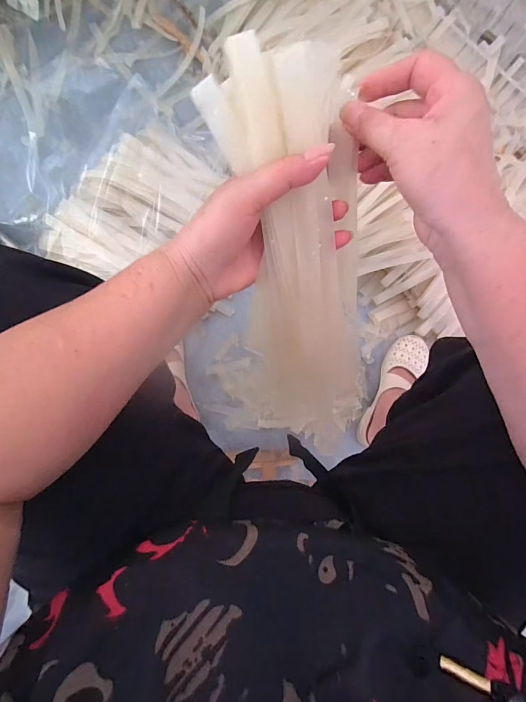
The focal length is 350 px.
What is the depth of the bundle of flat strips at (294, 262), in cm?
28.4
